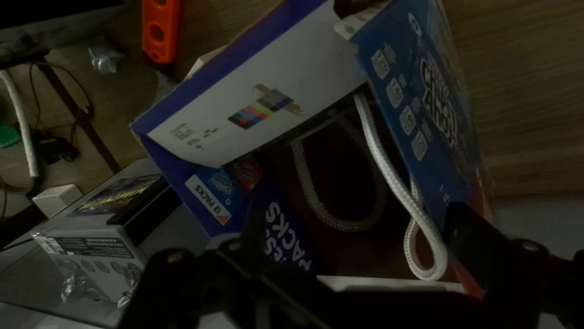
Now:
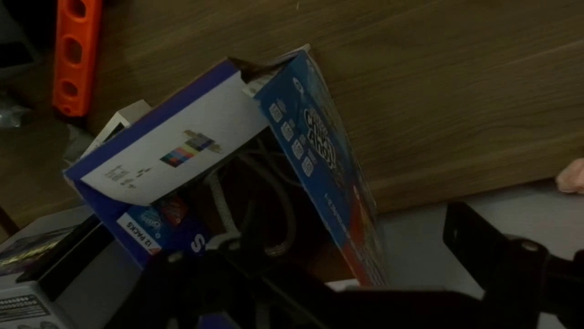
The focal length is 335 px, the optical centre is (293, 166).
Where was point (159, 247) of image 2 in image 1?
[228, 215]
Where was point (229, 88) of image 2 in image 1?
[315, 24]
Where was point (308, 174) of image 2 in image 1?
[419, 158]
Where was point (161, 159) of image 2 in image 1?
[229, 119]
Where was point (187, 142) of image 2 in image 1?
[259, 100]
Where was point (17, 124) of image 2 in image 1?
[113, 69]
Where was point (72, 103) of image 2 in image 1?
[159, 49]
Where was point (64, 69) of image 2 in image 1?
[151, 11]
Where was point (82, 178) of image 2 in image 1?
[148, 134]
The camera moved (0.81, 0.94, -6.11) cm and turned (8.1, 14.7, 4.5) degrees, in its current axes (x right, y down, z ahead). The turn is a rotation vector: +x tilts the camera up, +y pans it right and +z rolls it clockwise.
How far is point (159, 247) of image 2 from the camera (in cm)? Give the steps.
In image 1: (228, 215)
Lens distortion: small
Corrected for the turn = (228, 215) rotated by (-8.1, -14.7, -4.5) degrees = (135, 281)
Disparity in y = 281 − 247 = 34 px
Pixels from centre = 281 − 166 = 115 px
Depth = (focal length × move down − pixels from centre × move ahead) / disparity = (335 × 0.94 − 115 × (-6.11)) / 34 = (314.9 − (-702.65)) / 34 = 1017.55 / 34 = 29.9 cm
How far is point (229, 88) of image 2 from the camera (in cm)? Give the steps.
In image 1: (315, 24)
Lens distortion: small
Corrected for the turn = (315, 24) rotated by (-8.1, -14.7, -4.5) degrees = (220, 77)
Disparity in y = 77 − 88 = -11 px
Pixels from centre = 77 − 166 = -89 px
Depth = (focal length × move down − pixels from centre × move ahead) / disparity = (335 × 0.94 − (-89) × (-6.11)) / (-11) = (314.9 − 543.79) / (-11) = -228.89 / (-11) = 20.8 cm
